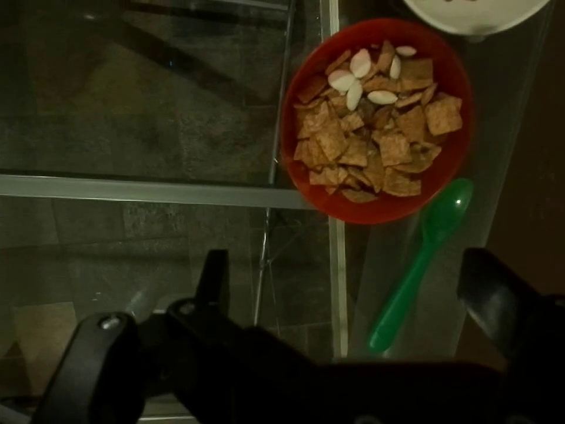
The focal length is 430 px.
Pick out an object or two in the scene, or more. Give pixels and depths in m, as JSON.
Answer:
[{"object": "green spoon", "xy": [407, 282], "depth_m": 0.371}, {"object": "pink bowl", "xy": [374, 214], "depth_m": 0.280}]

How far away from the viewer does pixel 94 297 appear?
3.687 feet

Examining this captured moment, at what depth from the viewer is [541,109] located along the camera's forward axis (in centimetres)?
38.0

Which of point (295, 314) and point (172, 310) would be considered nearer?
point (172, 310)

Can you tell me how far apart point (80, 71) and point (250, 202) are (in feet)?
2.625

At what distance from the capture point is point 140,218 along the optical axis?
3.533 feet

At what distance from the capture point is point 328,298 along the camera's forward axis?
124.7 cm

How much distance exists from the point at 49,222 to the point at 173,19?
56.4cm

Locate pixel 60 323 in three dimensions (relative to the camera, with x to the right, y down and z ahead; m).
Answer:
(-0.595, 0.299, 1.132)

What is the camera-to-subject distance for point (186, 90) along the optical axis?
995 mm

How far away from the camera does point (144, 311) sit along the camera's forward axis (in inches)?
45.89

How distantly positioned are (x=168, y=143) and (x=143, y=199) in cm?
75.4

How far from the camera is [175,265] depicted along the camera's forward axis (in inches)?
44.79

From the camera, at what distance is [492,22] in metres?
0.234

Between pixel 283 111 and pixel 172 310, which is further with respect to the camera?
pixel 283 111

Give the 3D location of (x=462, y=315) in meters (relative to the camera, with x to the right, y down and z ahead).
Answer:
(0.156, 0.090, 0.381)

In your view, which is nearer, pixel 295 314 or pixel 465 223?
pixel 465 223

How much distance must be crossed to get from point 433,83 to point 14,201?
1.039 m
